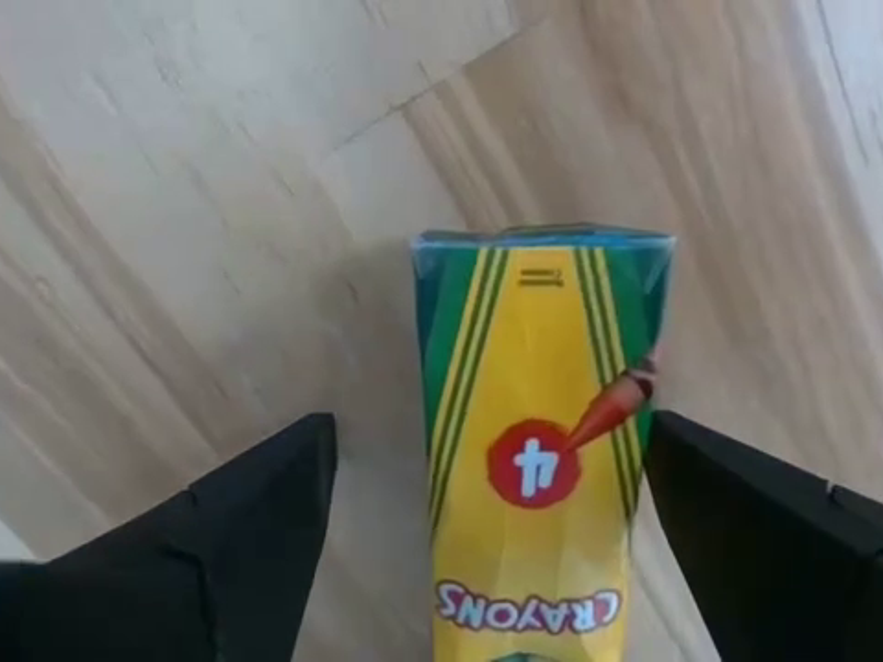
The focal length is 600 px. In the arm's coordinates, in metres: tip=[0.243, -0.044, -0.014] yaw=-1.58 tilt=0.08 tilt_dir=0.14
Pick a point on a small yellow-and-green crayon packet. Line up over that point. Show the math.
Small yellow-and-green crayon packet: at (534, 368)
Where the gripper would land: (501, 432)
Gap right in the picture ≈ 0.002 m
Gap up in the picture ≈ 0.020 m
Picture right, in the arm's axes = (cos(yaw), sin(yaw)) = (cos(-1.58), sin(-1.58)) = (-0.009, -1.000)
Picture up, in the arm's axes = (-sin(yaw), cos(yaw)) = (1.000, -0.009)
Move = gap right * picture right + gap up * picture up = 0.002 * (-0.009, -1.000) + 0.020 * (1.000, -0.009) = (0.020, -0.002) m
New position = tip + move = (0.243, -0.044) + (0.020, -0.002) = (0.263, -0.046) m
Length of the move = sqrt(0.020^2 + (-0.002)^2) = 0.02010 m
Lined up before the move (within 0.02 m)? 0.02010 >= 0.02, so no
